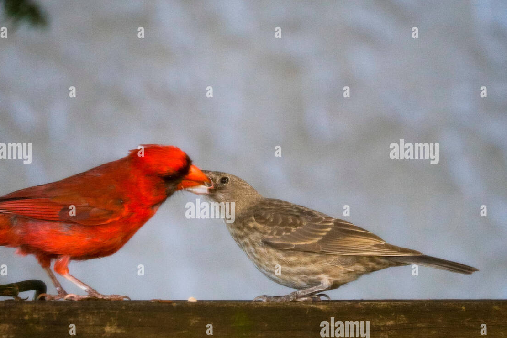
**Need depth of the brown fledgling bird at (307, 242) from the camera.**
55.8 cm

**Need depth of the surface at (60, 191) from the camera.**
49.9 cm

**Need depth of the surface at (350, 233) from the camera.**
56.7 cm

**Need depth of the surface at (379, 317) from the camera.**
39.8 cm

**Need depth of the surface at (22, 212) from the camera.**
48.7 cm

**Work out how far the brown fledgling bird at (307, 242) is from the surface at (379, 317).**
16.4 cm

